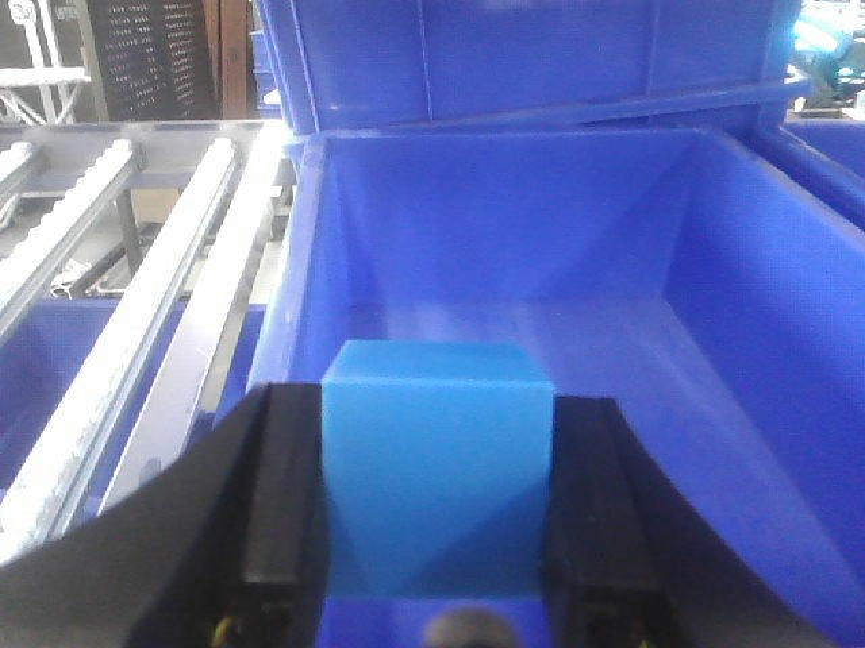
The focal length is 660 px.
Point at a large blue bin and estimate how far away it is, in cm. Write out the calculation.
Pixel: (365, 64)
Edge pixels: (277, 66), (785, 66)
Apparent span = 785 - 277 = 508 px
True span: about 44.2 cm
Distance = focal length * true span / apparent span = 660 * 44.2 / 508 = 57.4 cm
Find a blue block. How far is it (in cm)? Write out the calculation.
Pixel: (439, 428)
Edge pixels: (438, 343), (438, 596)
Apparent span = 596 - 343 = 253 px
True span: about 4.0 cm
Distance = focal length * true span / apparent span = 660 * 4.0 / 253 = 10.4 cm
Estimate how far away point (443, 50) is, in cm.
56.3
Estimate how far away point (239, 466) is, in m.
0.089
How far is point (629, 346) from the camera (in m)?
0.597
